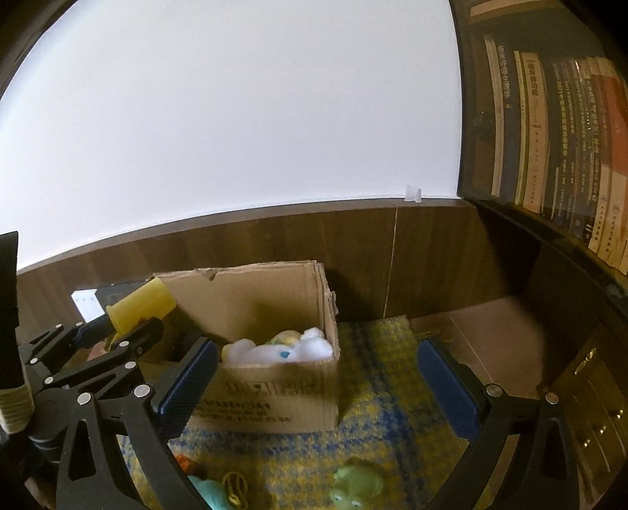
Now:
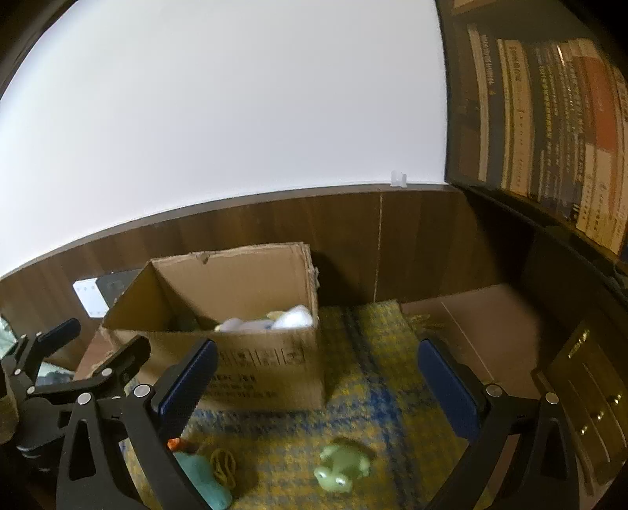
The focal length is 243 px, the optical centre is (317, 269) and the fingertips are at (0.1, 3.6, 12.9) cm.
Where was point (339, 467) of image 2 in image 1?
[355, 489]
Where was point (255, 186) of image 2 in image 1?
[264, 199]
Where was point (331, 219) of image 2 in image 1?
[344, 235]
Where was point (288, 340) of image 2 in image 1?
[308, 372]
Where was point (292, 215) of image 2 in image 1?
[304, 230]
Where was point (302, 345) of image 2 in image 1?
[322, 377]
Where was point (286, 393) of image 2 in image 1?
[299, 416]
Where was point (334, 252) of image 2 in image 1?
[346, 268]
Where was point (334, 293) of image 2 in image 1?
[344, 308]
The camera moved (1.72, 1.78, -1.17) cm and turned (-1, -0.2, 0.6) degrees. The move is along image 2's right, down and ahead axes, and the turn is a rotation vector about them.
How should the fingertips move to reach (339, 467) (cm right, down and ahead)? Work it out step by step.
In image 1: (355, 489)
Lens distortion: too large to triangulate
Depth ≈ 16.6 cm
Right of the camera ≈ 2.1 cm
Down from the camera ≈ 18.0 cm
From the fingertips = (right, down, depth) − fingertips = (2.1, 18.0, 16.6) − (0.1, 3.6, 12.9) = (2.0, 14.4, 3.7) cm
Would closing now pinch that exact spot? no
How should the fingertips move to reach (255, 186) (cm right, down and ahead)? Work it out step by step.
In image 1: (264, 199)
Lens distortion: small
With the camera's turn undone = (264, 199) rotated by (1, 0.2, -0.6) degrees = (264, 195)
Disparity in x = 264 − 255 = 9 px, too small to triangulate
Depth ≈ 32.6 cm
Right of the camera ≈ -8.9 cm
Down from the camera ≈ -11.8 cm
From the fingertips = (right, down, depth) − fingertips = (-8.9, -11.8, 32.6) − (0.1, 3.6, 12.9) = (-9.0, -15.4, 19.7) cm
Would closing now pinch that exact spot? no
